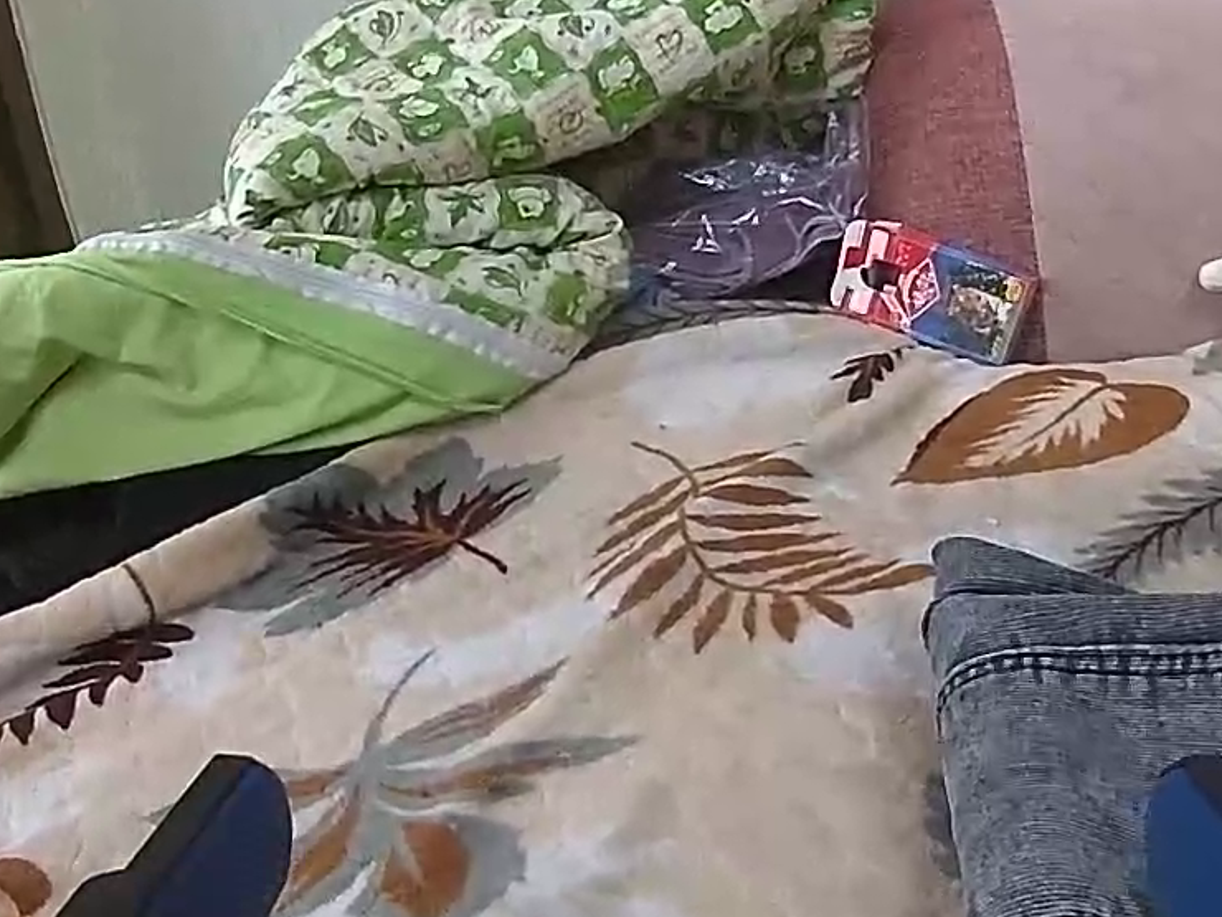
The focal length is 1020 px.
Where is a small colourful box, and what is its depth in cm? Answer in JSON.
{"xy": [940, 296], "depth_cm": 58.5}
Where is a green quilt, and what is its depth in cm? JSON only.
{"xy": [519, 114], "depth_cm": 54.5}
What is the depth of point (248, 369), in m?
0.479
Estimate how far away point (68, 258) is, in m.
0.453
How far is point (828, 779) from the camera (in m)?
0.305
